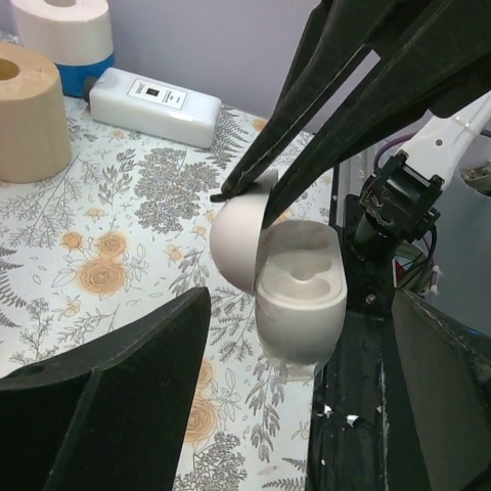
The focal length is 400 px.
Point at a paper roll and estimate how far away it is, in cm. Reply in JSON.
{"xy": [28, 133], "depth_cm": 40.7}
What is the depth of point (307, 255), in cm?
12.1
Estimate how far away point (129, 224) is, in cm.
45.7
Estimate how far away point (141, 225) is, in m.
0.461
